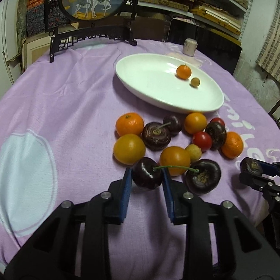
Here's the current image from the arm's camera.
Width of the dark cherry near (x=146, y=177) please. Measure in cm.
2.6 centimeters.
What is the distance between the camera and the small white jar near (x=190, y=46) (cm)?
51.1 centimeters.
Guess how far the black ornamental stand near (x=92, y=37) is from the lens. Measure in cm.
42.3 centimeters.
